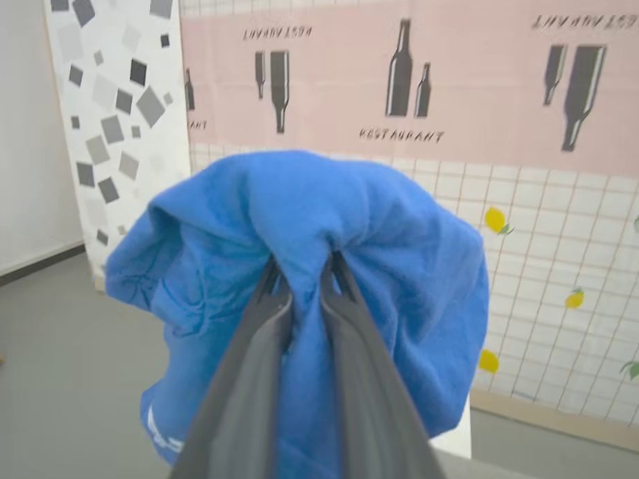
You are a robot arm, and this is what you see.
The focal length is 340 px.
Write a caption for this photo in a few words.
Gripper holding a blue cloth
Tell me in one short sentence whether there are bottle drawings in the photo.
Yes, bottles are drawn on the pink covering.
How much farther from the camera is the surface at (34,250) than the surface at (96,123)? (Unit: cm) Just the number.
40.8
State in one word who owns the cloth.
Unknown
